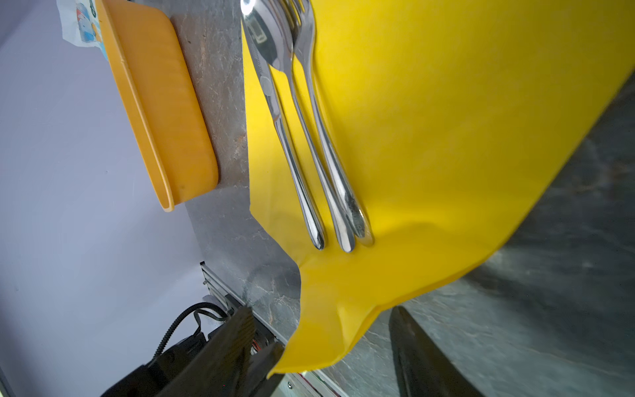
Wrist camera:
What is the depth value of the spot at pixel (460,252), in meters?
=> 0.10
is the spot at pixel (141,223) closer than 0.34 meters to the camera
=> no
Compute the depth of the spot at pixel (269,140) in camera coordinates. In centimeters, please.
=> 19
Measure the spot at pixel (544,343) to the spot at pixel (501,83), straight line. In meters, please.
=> 0.09
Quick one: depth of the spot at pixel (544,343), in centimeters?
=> 9
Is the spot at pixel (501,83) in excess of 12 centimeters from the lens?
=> no
